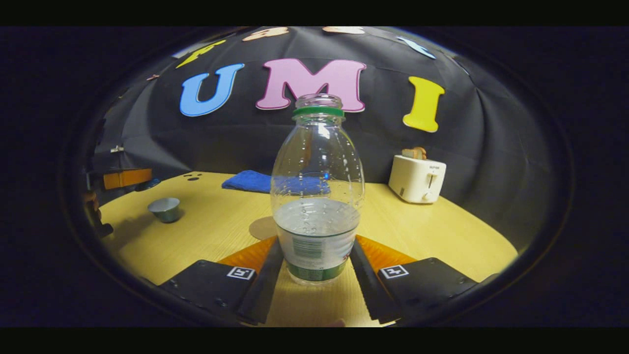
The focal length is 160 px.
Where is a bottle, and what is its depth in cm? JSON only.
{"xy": [317, 182], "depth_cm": 9.2}
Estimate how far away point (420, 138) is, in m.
0.588
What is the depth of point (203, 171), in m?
0.654
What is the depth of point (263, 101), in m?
0.561
